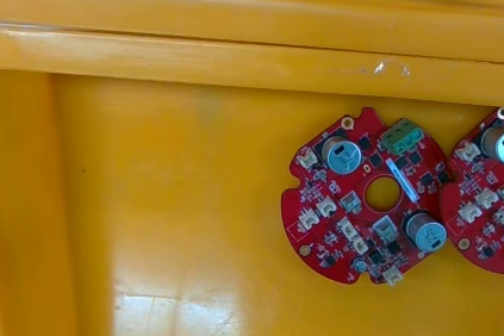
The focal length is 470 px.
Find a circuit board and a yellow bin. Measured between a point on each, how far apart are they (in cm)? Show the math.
Circuit board: at (333, 225), depth ≈ 24.3 cm
Yellow bin: at (166, 29), depth ≈ 16.1 cm
Offset in the image plane ≈ 10.2 cm
Depth offset = 24.3 − 16.1 = 8.2 cm
Distance = √(offset in the image plane² + depth offset²) = √(10.2² + 8.2²) = 13.1 cm
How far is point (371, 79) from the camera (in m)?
0.166
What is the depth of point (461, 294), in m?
0.272
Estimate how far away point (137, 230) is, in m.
0.260
